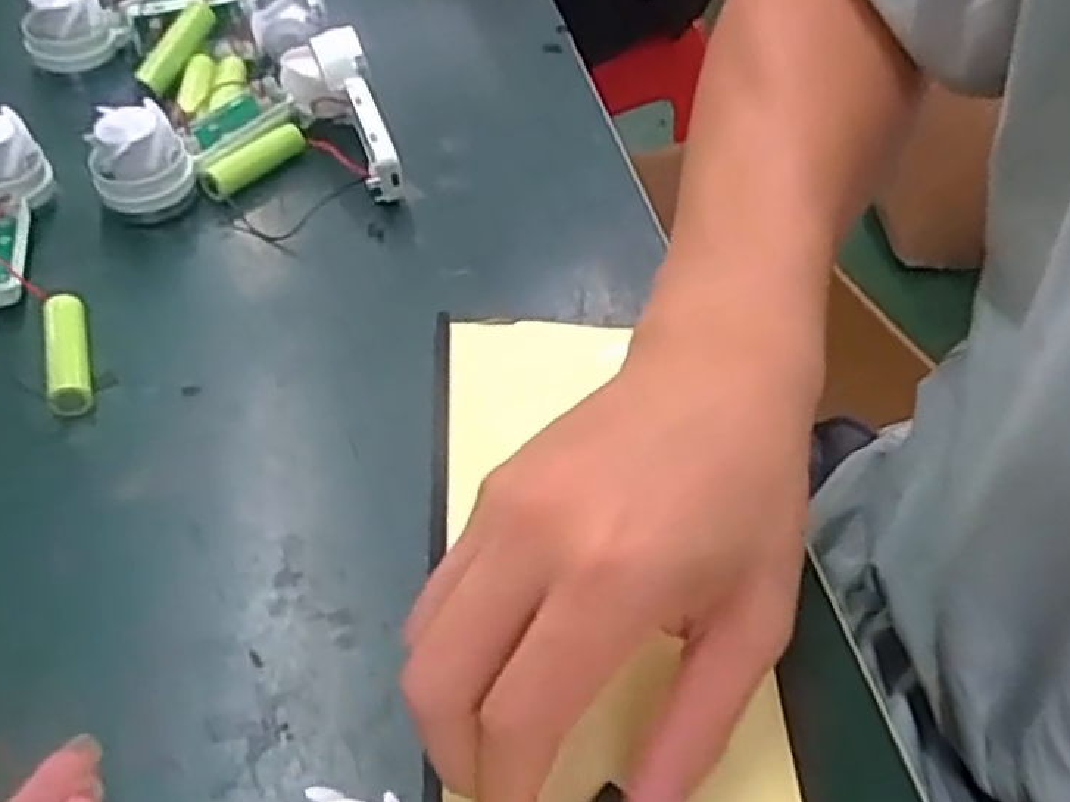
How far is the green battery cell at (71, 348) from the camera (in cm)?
37.8
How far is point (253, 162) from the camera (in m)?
0.454
